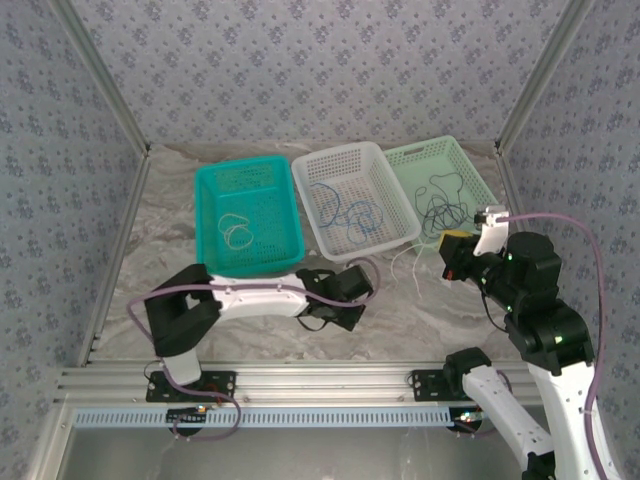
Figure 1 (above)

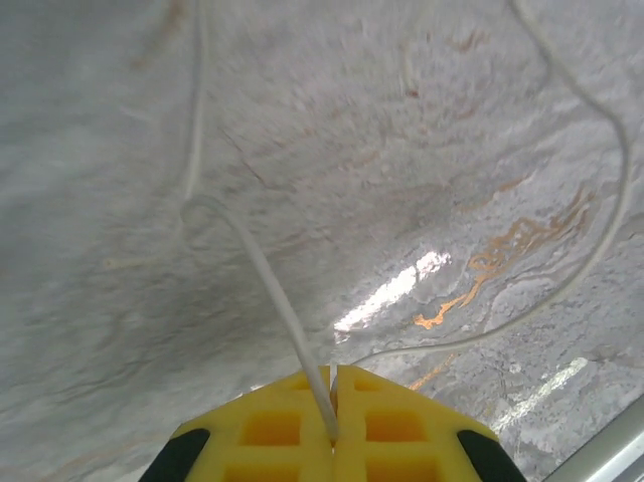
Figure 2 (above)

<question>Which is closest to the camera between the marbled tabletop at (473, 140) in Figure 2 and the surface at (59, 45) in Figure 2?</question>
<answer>The surface at (59, 45) in Figure 2 is closer.</answer>
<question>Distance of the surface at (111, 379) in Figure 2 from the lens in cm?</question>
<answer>Roughly 11.1 cm from the viewpoint.</answer>
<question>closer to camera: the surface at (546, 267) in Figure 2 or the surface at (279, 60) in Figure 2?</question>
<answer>Closer: the surface at (279, 60) in Figure 2</answer>
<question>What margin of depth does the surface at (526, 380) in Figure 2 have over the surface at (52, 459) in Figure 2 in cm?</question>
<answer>Around 2.9 cm, I think.</answer>
